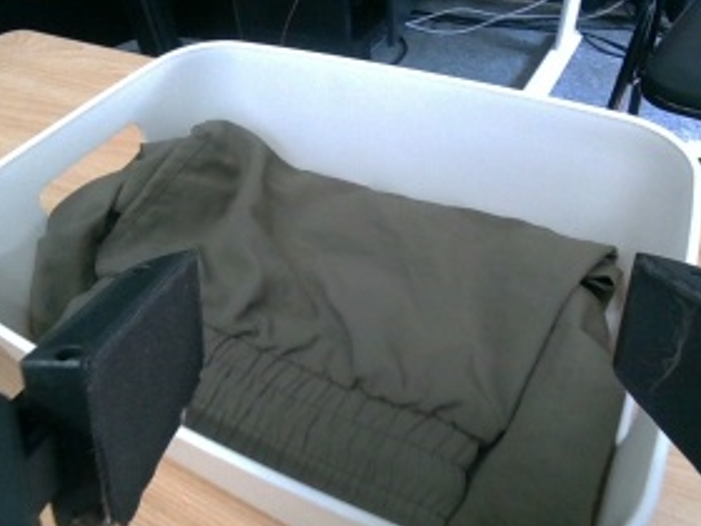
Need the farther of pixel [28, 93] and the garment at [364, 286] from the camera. Pixel [28, 93].
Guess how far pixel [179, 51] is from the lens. Roughly 0.309 m.
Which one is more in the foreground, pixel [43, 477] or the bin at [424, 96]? Pixel [43, 477].
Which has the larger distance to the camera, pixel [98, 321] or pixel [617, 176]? Pixel [617, 176].
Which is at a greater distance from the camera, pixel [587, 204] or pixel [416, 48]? Pixel [416, 48].
